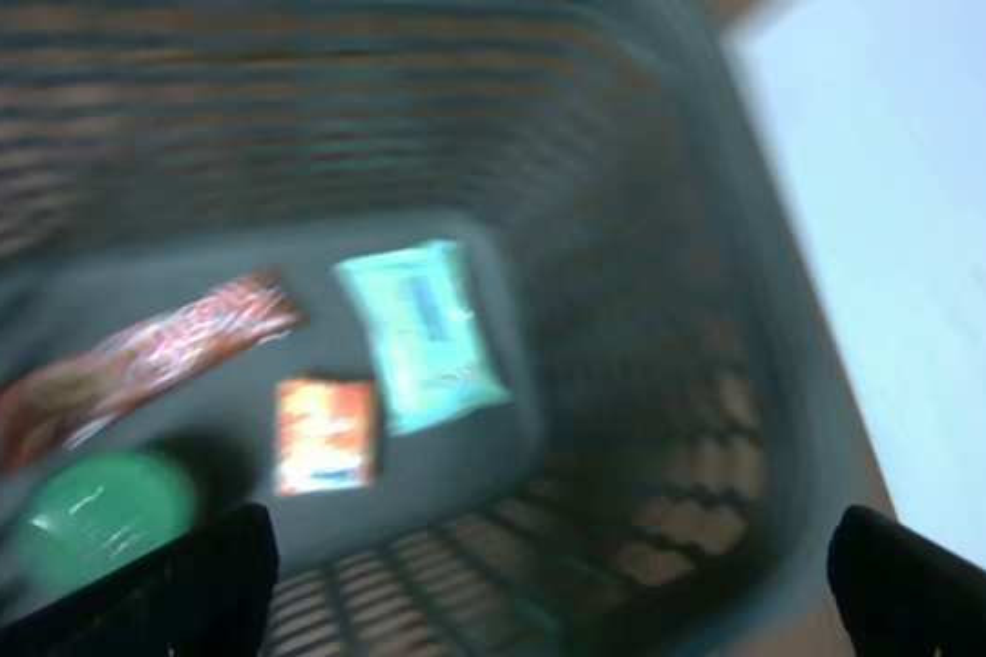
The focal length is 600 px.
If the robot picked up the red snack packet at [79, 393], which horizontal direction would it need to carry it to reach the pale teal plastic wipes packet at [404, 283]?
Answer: right
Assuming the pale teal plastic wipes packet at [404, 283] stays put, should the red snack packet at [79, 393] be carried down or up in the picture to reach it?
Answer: up
